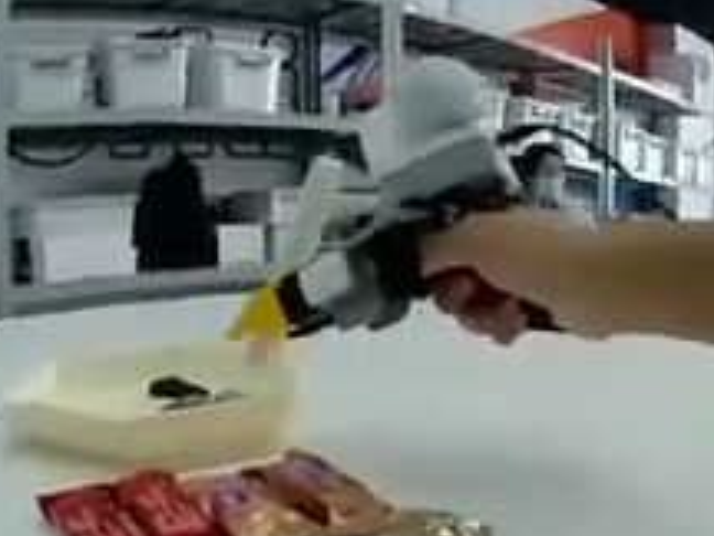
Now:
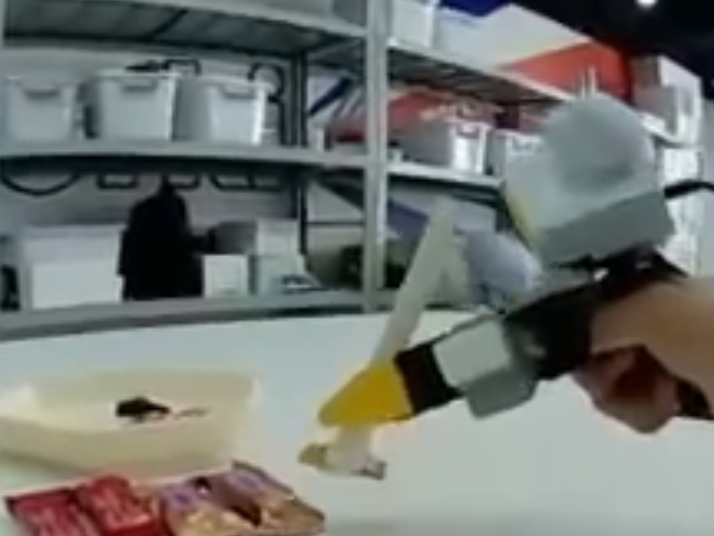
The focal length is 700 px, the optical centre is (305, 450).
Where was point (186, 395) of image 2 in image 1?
[223, 375]
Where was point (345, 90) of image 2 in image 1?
[360, 57]
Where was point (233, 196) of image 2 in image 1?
[246, 164]
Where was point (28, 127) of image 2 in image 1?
[37, 98]
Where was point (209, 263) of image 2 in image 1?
[224, 232]
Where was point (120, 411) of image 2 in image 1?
[154, 394]
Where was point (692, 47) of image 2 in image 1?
[709, 16]
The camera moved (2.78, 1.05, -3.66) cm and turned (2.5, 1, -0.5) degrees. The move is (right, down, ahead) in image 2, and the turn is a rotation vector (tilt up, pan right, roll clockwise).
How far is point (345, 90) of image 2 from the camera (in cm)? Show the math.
In image 1: (360, 57)
Lens distortion: too large to triangulate
Depth ~ 277.0 cm
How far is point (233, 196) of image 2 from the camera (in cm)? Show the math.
In image 1: (246, 164)
Lens distortion: too large to triangulate
Depth ~ 265.4 cm
